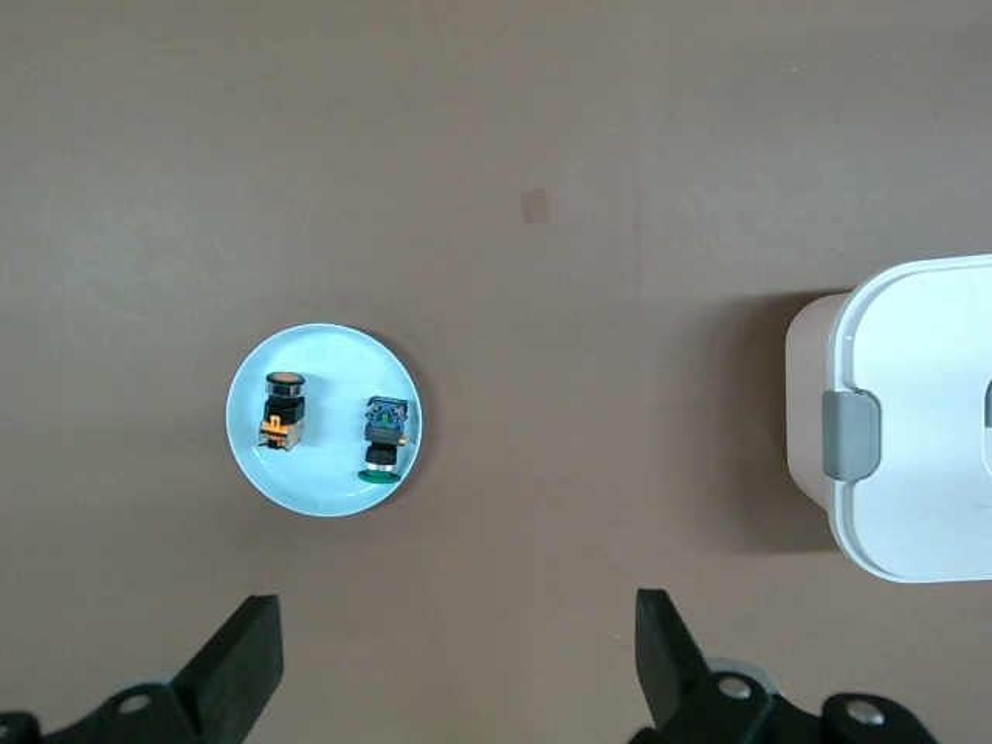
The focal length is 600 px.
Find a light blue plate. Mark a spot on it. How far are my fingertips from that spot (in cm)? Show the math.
Where the fingertips would meet: pixel (463, 605), depth ≈ 16.4 cm
Light blue plate: pixel (327, 482), depth ≈ 58.9 cm
Forward = object depth - fingertip depth = 58.9 - 16.4 = 42.5 cm
Right of the fingertips ≈ -16.0 cm
Down from the fingertips ≈ 4.0 cm
Total distance = sqrt(forward^2 + right^2 + down^2) = sqrt(42.5^2 + (-16.0)^2 + 4.0^2) = 45.6 cm
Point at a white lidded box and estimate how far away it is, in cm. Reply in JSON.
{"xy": [915, 420], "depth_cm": 42.2}
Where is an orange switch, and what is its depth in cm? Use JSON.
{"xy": [282, 413], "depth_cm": 54.6}
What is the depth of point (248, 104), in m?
0.548
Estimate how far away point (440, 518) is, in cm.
59.4
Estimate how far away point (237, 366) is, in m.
0.579
